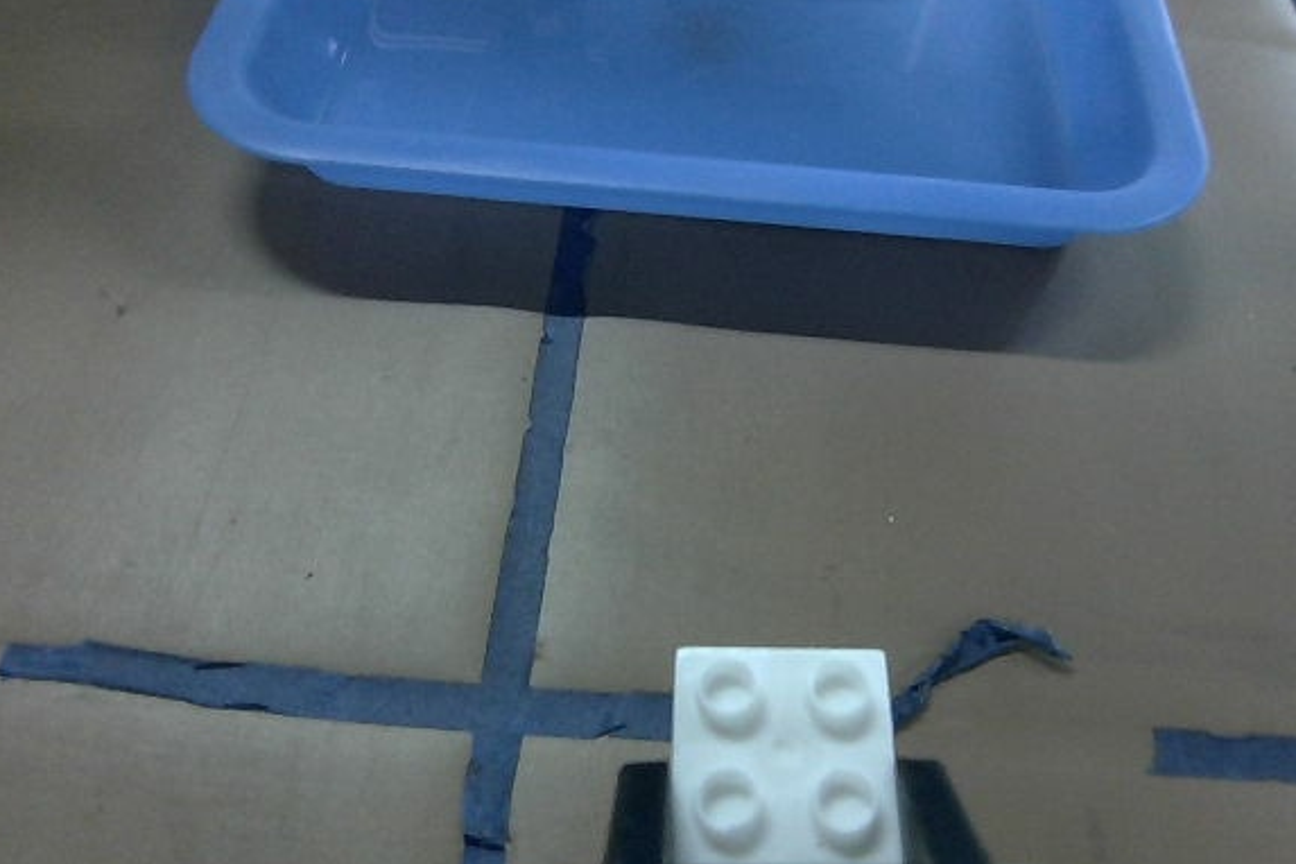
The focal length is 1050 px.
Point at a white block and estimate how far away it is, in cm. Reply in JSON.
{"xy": [781, 772], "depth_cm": 14.9}
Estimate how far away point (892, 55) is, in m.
0.34
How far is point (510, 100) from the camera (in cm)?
31.4
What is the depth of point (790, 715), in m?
0.15
